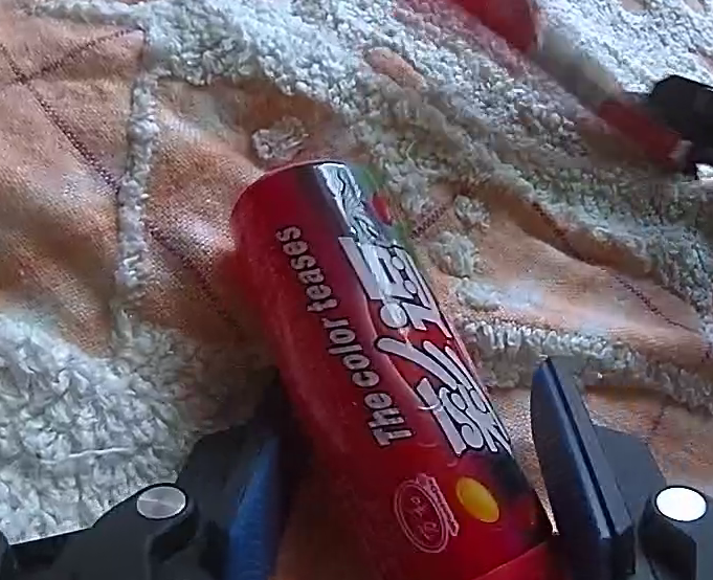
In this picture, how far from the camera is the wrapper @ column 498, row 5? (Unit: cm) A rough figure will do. 16 cm
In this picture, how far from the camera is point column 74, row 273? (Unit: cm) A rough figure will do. 11 cm
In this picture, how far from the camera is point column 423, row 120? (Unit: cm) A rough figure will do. 15 cm
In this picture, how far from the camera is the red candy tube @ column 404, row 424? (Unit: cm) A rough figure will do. 9 cm
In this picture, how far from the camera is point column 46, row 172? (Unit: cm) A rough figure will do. 11 cm
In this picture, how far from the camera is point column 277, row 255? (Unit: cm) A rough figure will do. 10 cm
